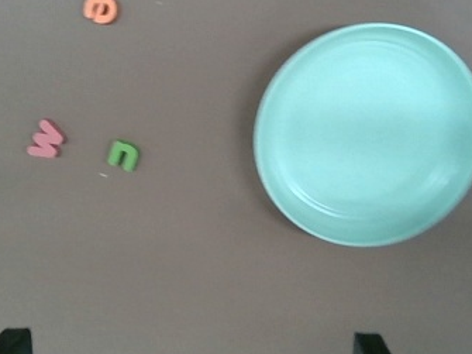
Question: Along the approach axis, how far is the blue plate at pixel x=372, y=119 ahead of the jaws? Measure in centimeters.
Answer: 32.8 cm.

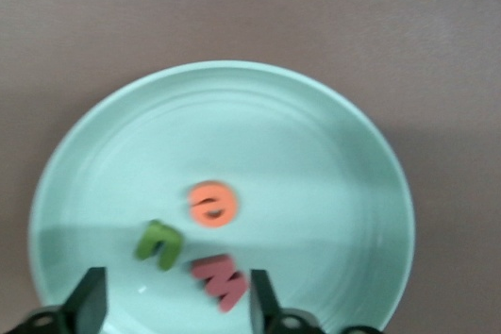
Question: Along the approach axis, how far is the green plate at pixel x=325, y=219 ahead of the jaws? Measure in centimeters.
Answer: 4.3 cm.

